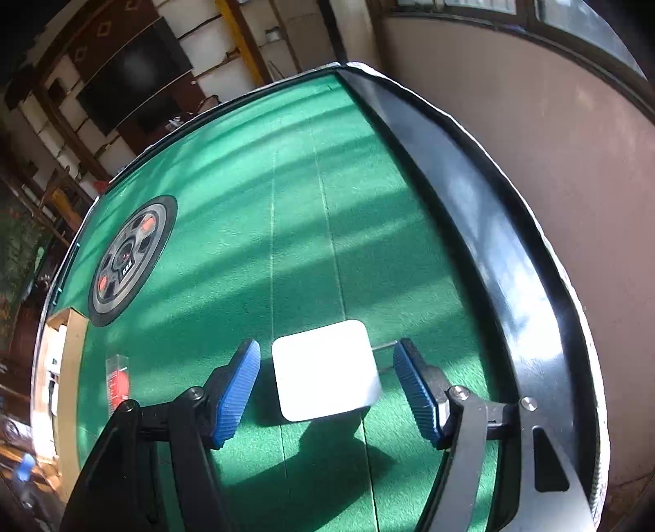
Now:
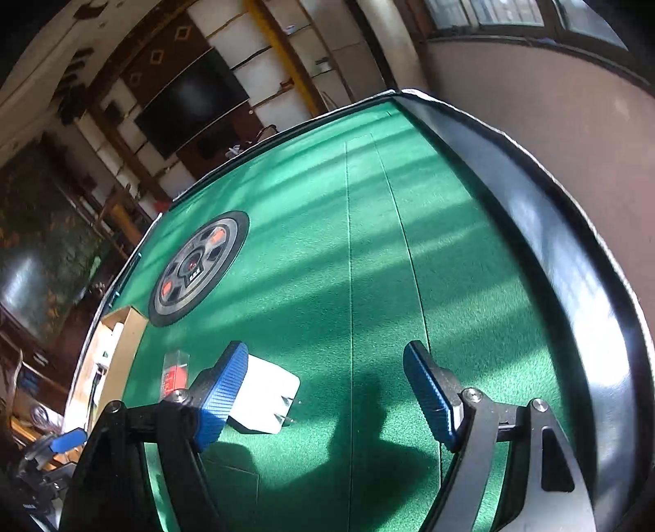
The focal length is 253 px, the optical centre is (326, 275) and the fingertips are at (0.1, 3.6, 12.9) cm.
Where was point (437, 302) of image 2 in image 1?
[361, 303]
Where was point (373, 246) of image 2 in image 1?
[296, 238]
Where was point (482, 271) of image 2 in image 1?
[411, 270]
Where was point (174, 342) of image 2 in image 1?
[113, 343]
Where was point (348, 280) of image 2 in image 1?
[270, 277]
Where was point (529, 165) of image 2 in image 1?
[474, 151]
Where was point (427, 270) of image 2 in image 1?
[352, 267]
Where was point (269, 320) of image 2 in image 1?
[196, 319]
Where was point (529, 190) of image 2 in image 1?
[471, 179]
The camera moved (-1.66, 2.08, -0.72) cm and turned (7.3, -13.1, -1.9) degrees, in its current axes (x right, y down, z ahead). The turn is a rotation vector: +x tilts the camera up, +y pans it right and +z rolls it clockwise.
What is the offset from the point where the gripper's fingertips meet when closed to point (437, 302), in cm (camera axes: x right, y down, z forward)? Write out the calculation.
Match in image 1: (361, 303)
Lens distortion: small
Corrected for the turn = (361, 303) rotated by (-7.3, 13.1, 1.9) degrees = (423, 341)
Parallax in y = 341 − 302 = 39 px
Pixels from centre = 341 − 275 = 66 px
Depth = (focal length × move down − pixels from centre × move ahead) / parallax = (253 × 2.08 − 66 × (-0.72)) / 39 = (526.24 − (-47.52)) / 39 = 573.76 / 39 = 14.7 cm
Right of the camera ≈ 7.0 cm
Down from the camera ≈ 1.7 cm
From the fingertips = (right, down, depth) − fingertips = (7.0, 1.7, 14.7) − (0.1, 3.6, 12.9) = (6.9, -1.9, 1.8) cm
Between the fingers? no
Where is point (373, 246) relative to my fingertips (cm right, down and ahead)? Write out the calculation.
Match in image 1: (296, 238)
Lens distortion: small
Corrected for the turn = (296, 238) rotated by (-7.3, 13.1, 1.9) degrees = (355, 271)
Parallax in y = 271 − 246 = 25 px
Pixels from centre = 271 − 275 = -4 px
Depth = (focal length × move down − pixels from centre × move ahead) / parallax = (253 × 2.08 − (-4) × (-0.72)) / 25 = (526.24 − 2.88) / 25 = 523.36 / 25 = 20.9 cm
Right of the camera ≈ 4.0 cm
Down from the camera ≈ -2.5 cm
From the fingertips = (right, down, depth) − fingertips = (4.0, -2.5, 20.9) − (0.1, 3.6, 12.9) = (3.9, -6.1, 8.0) cm
Between the fingers? no
